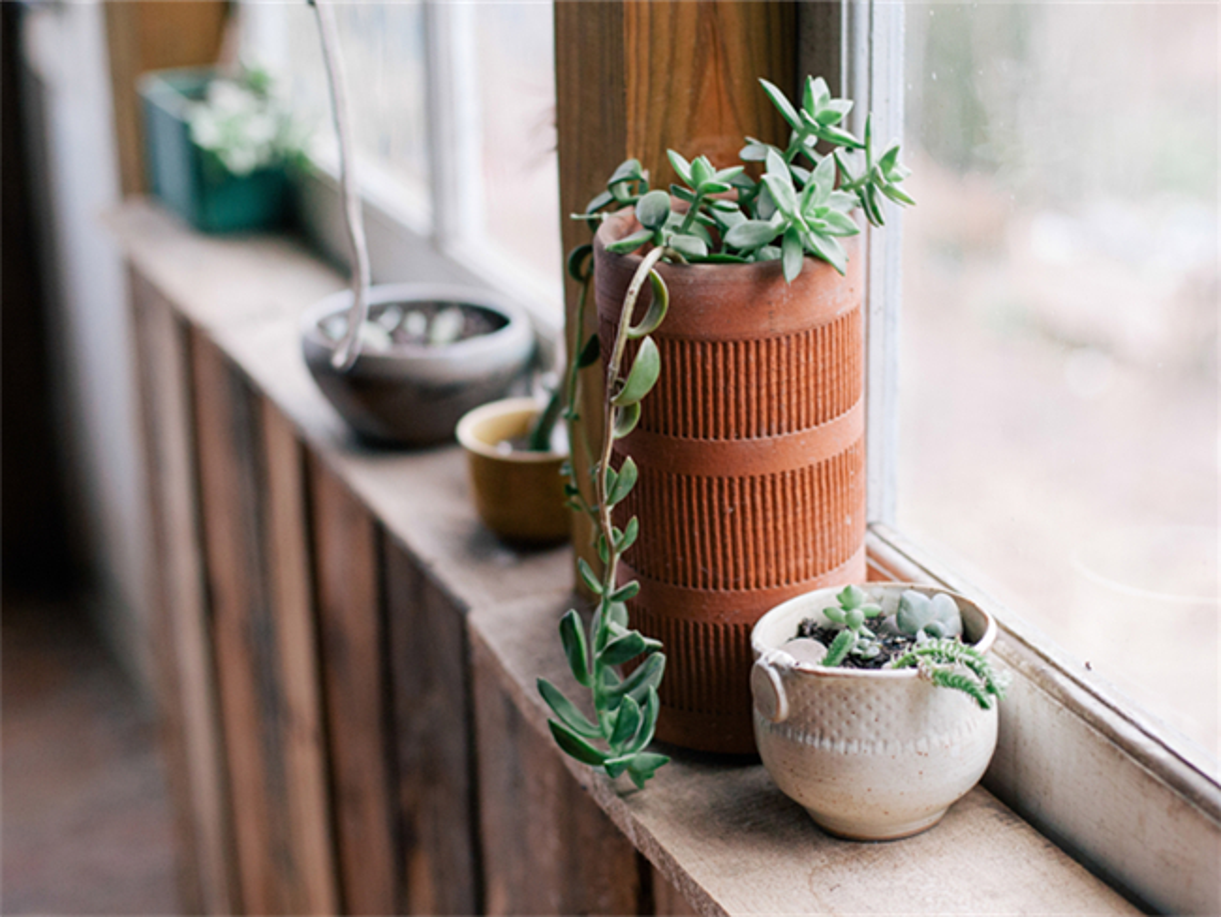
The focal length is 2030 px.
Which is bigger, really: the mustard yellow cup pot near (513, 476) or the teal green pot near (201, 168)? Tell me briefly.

The teal green pot, at its longest.

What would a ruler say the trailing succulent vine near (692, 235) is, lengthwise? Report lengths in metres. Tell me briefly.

I'd say 0.330 m.

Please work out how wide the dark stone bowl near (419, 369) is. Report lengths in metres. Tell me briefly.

Something like 0.149 m.

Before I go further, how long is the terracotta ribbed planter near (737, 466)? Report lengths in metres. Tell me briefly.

Maybe 0.229 m.

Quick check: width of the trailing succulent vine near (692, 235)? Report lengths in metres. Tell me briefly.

0.186 m or so.

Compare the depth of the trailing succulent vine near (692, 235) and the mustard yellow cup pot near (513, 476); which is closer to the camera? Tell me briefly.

The trailing succulent vine, I think.

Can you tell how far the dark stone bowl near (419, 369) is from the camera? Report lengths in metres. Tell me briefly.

Around 1.363 m.

